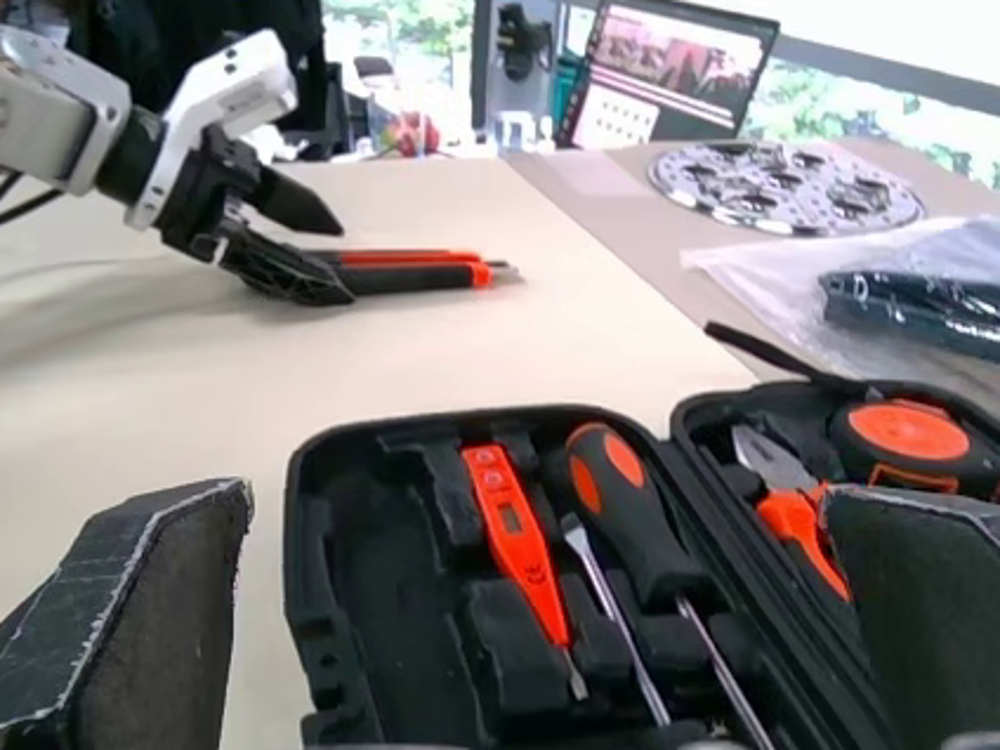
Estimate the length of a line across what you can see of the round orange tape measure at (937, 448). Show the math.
True size ~ 6.5 cm
Edge pixels: (831, 435), (997, 456)
Size in the image = sqrt((997 - 831)**2 + (456 - 435)**2) = 167 px
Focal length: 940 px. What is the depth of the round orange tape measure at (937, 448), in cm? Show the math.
Distance = focal length * true size / size in the image = 940 * 6.5 / 167 = 36.6 cm
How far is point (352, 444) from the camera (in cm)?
35.4
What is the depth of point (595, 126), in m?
1.120
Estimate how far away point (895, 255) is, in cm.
54.5
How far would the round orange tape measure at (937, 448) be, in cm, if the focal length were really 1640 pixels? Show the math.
Distance = focal length * true size / size in the image = 1640 * 6.5 / 167 = 63.8 cm
